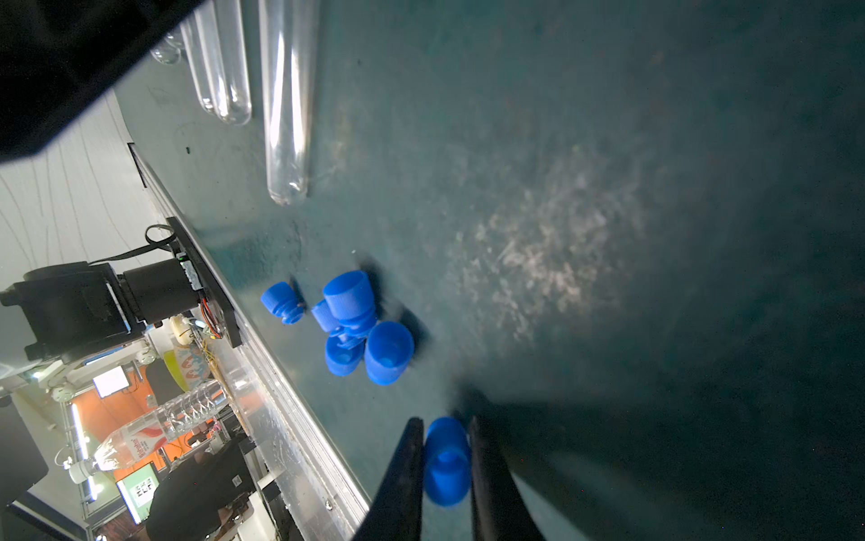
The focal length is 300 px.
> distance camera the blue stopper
8.3 centimetres
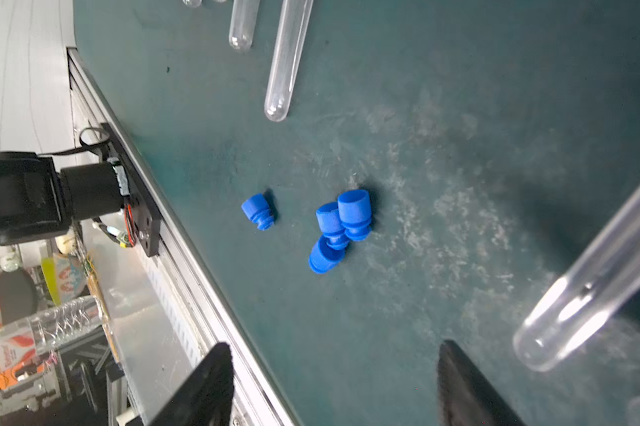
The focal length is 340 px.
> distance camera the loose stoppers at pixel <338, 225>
16.6 centimetres
